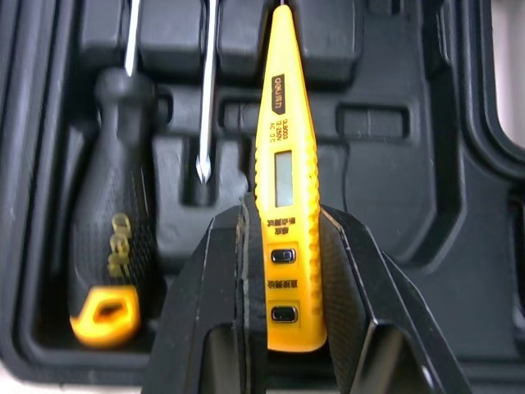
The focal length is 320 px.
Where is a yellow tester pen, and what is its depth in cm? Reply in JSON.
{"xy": [282, 163], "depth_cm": 9.4}
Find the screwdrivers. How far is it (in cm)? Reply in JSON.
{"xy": [107, 238], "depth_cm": 9.3}
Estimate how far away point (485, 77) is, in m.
0.108
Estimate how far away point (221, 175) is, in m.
0.106
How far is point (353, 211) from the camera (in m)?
0.108
